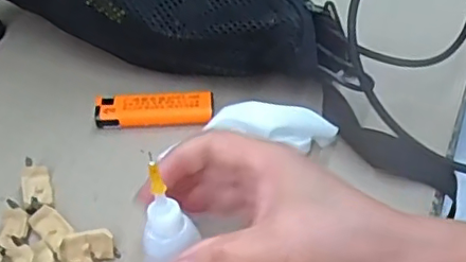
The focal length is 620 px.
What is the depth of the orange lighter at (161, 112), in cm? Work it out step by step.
Opposite edges: (94, 112), (213, 107)
True size ≈ 8.3 cm
Size in the image = sqrt((213 - 94)^2 + (112 - 107)^2) = 119 px
Depth = focal length * true size / size in the image = 620 * 8.3 / 119 = 43.2 cm
